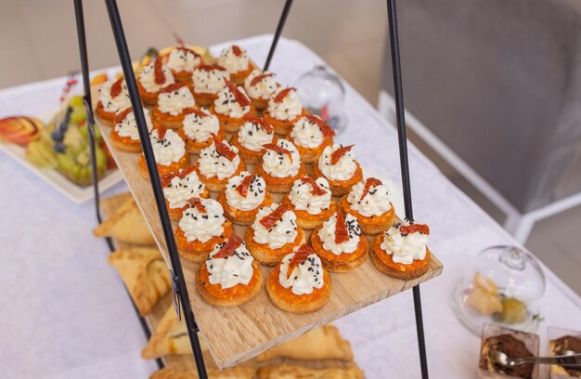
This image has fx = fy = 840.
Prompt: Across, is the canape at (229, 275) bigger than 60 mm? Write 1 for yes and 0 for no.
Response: 0

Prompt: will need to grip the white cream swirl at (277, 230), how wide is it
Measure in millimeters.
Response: 35 mm

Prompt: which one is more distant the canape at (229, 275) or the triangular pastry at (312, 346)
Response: The triangular pastry

